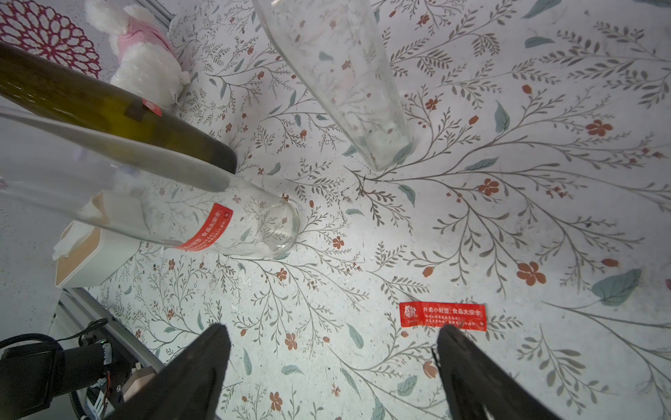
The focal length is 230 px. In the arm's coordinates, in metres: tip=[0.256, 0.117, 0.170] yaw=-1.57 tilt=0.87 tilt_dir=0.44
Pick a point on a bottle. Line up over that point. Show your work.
Bottle: at (59, 93)
Where the gripper would land: (404, 308)
Gap right in the image ≈ -0.280 m
Gap up in the image ≈ 0.184 m
Image right, in the arm's axes = (cos(yaw), sin(yaw)) = (cos(-1.57), sin(-1.57)) = (0.001, -1.000)
Image up, in the arm's axes = (-sin(yaw), cos(yaw)) = (1.000, 0.001)
Move = gap right * image right + gap up * image up = -0.280 * (0.001, -1.000) + 0.184 * (1.000, 0.001) = (0.184, 0.280) m
Target = tip + move = (0.256, 0.117) + (0.184, 0.280) = (0.440, 0.397) m
Distance to move = sqrt(0.184^2 + 0.280^2) = 0.335 m
Lined up to begin with (within 0.02 m)? 0.335 >= 0.02, so no
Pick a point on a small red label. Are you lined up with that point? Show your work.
Small red label: at (154, 108)
Where the gripper would land: (404, 308)
Gap right in the image ≈ -0.266 m
Gap up in the image ≈ 0.214 m
Image right, in the arm's axes = (cos(yaw), sin(yaw)) = (cos(-1.57), sin(-1.57)) = (0.001, -1.000)
Image up, in the arm's axes = (-sin(yaw), cos(yaw)) = (1.000, 0.001)
Move = gap right * image right + gap up * image up = -0.266 * (0.001, -1.000) + 0.214 * (1.000, 0.001) = (0.214, 0.266) m
Target = tip + move = (0.256, 0.117) + (0.214, 0.266) = (0.470, 0.383) m
Distance to move = sqrt(0.214^2 + 0.266^2) = 0.341 m
Lined up (within 0.02 m)? 0.341 >= 0.02, so no
